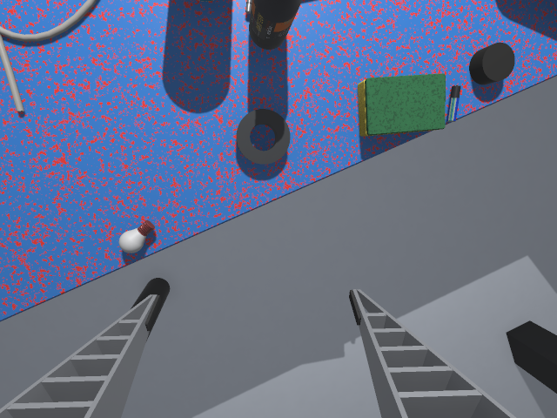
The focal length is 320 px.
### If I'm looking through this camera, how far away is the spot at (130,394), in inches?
51.0

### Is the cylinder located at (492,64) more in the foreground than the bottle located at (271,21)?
No.

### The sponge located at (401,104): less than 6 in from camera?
No.

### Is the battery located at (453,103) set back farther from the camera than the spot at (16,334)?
No.

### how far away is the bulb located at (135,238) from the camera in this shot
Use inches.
14.2

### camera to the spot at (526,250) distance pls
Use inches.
57.5

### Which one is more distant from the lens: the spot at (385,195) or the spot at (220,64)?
spot at (385,195)

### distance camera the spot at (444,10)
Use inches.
15.5

